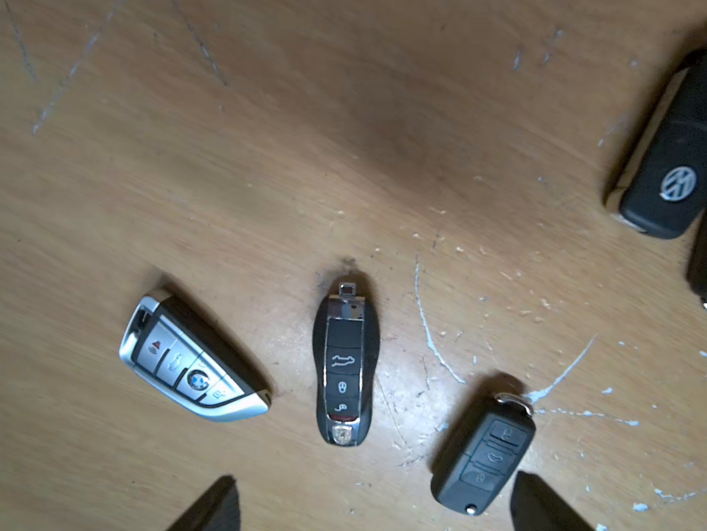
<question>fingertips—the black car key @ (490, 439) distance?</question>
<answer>around 0.097 metres</answer>
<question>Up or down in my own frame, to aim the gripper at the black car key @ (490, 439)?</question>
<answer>down</answer>
